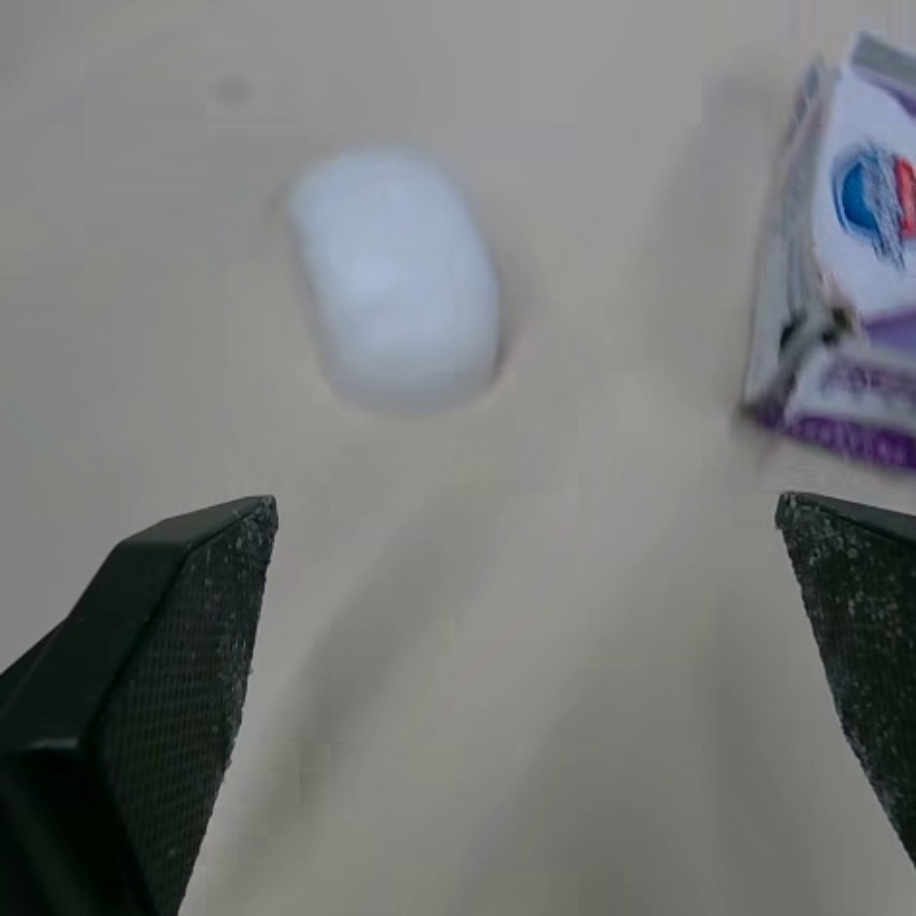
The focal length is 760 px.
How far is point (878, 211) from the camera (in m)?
0.166
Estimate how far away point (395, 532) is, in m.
0.156
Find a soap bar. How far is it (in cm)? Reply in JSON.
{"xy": [395, 283], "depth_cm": 15.6}
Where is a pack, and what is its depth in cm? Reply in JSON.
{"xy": [911, 252], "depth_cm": 16.0}
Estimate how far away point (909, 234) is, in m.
0.163
